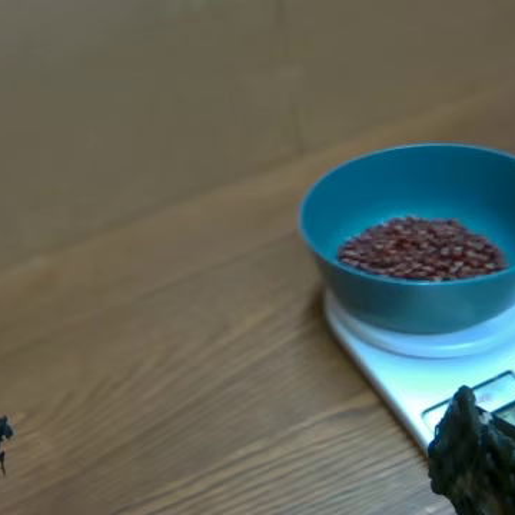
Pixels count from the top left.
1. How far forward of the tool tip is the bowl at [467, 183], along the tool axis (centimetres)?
28.0
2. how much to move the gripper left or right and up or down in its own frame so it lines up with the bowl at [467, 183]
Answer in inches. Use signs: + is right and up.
(7.5, -1.3)
